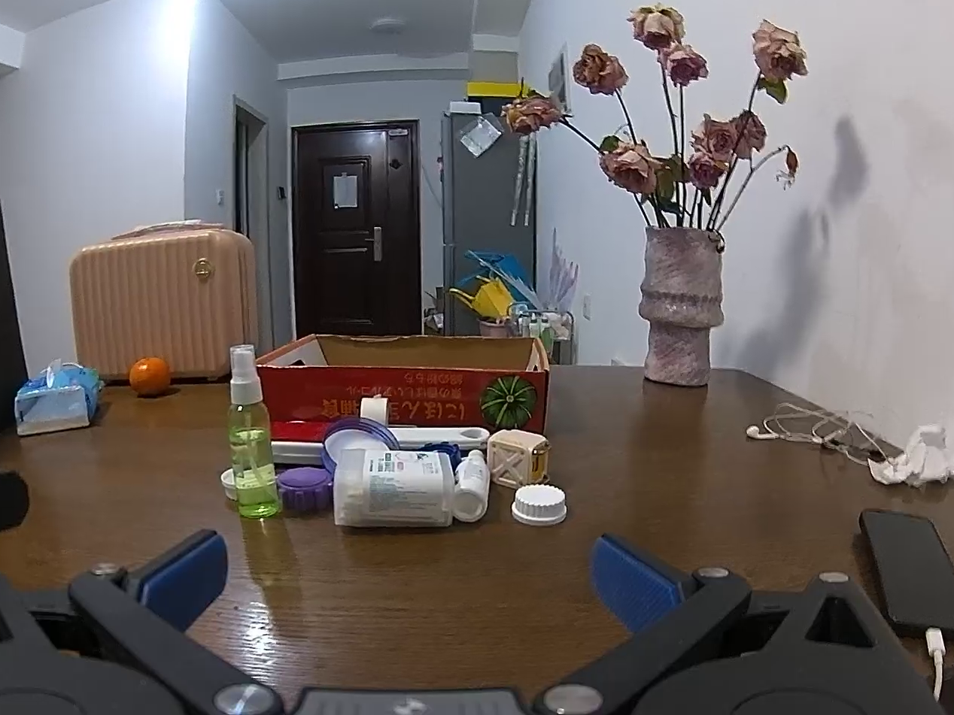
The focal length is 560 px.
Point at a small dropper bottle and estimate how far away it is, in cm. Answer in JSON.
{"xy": [472, 486], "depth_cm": 40.1}
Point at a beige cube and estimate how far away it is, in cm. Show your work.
Location: (520, 456)
Edges: (487, 458), (548, 458)
Span in pixels = 548 - 487 = 61 px
Physical span ≈ 5.1 cm
Distance = focal length × physical span / span in pixels = 560 × 5.1 / 61 = 46.8 cm
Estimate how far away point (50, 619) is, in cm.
7.7
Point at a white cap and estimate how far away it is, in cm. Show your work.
Location: (540, 505)
Edges: (511, 505), (566, 505)
Span in pixels = 566 - 511 = 55 px
Physical span ≈ 4.1 cm
Distance = focal length × physical span / span in pixels = 560 × 4.1 / 55 = 41.7 cm
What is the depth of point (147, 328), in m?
0.81
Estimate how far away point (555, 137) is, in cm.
254.6
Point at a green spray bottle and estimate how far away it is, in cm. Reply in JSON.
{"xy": [253, 456], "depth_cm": 39.8}
